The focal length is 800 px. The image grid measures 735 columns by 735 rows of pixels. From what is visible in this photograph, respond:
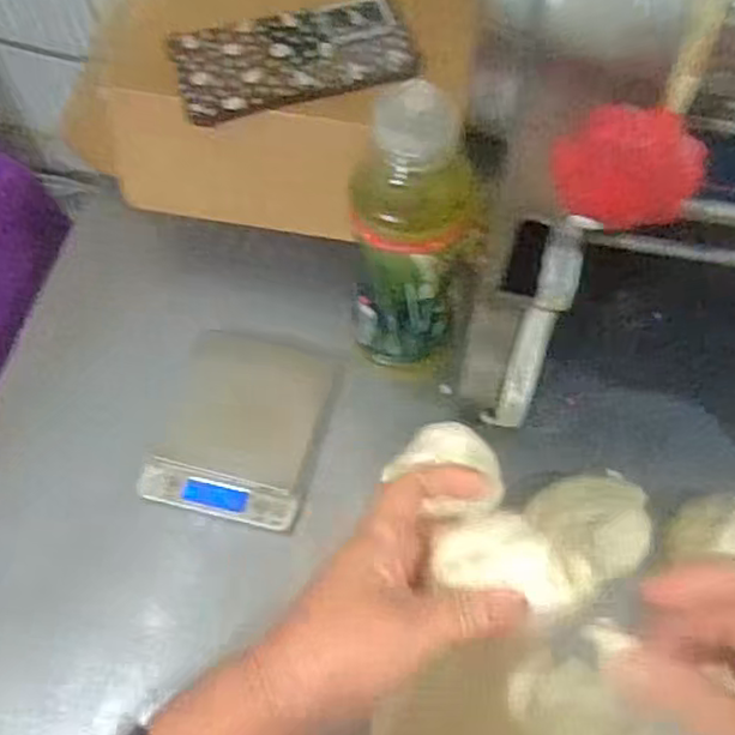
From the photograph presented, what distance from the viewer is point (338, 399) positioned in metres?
0.567

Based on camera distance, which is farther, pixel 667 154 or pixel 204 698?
pixel 204 698

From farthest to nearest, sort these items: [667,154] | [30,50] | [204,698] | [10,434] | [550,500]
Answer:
[30,50]
[10,434]
[550,500]
[204,698]
[667,154]

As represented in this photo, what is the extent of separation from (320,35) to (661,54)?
38.3 cm

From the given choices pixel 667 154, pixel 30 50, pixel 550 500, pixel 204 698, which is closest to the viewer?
pixel 667 154

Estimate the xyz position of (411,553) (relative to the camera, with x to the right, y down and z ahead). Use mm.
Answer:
(20, 84, 362)

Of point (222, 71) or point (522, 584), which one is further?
point (222, 71)

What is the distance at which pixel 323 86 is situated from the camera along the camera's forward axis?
0.566 meters

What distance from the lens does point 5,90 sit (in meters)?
1.151

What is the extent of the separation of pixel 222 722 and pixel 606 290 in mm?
458

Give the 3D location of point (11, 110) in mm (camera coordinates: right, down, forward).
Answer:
(-515, -371, 1171)

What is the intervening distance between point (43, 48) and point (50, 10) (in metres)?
0.082

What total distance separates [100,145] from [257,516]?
0.994ft

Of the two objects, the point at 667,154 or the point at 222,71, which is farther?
the point at 222,71

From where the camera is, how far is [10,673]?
1.646ft

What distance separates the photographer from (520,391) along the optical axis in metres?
0.502

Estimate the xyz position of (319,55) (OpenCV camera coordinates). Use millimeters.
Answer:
(-34, -222, 575)

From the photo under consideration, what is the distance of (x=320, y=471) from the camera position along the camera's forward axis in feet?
1.769

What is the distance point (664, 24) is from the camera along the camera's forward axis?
0.810 feet

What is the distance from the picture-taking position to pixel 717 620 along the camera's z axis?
29.4 cm

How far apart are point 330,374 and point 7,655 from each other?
27.6 cm

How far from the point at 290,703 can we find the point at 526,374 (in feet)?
0.837

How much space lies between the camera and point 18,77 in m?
1.134
